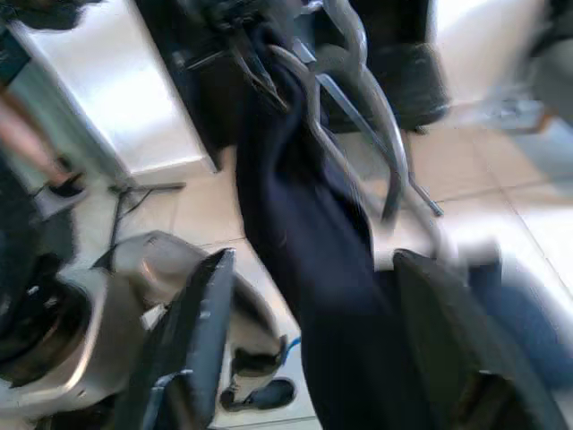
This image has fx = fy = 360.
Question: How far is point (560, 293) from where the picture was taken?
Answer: 920 mm.

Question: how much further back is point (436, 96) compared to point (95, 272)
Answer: 541 mm.

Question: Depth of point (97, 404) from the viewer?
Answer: 308 mm.

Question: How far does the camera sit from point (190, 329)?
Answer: 75 mm.

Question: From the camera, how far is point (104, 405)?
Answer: 315 mm.

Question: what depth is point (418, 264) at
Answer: 99 mm.

